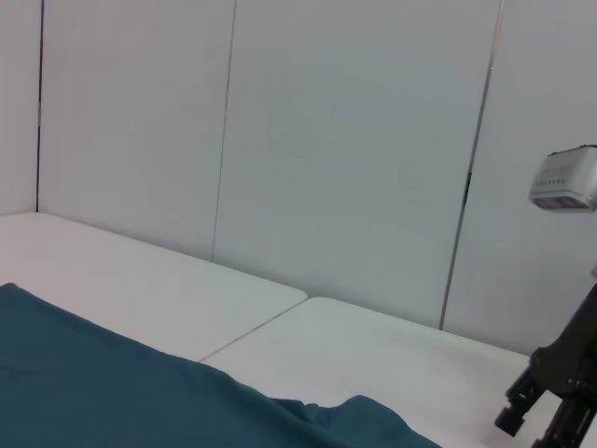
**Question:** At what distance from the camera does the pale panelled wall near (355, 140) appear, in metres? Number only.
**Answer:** 0.827

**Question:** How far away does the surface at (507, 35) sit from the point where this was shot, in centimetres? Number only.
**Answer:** 72.0

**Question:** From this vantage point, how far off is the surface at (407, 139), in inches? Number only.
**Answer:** 31.3

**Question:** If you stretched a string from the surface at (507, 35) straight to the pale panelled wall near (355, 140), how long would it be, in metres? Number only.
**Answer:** 0.237

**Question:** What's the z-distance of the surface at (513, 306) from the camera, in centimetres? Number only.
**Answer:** 76.3

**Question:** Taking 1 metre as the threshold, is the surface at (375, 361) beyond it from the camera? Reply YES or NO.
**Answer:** NO

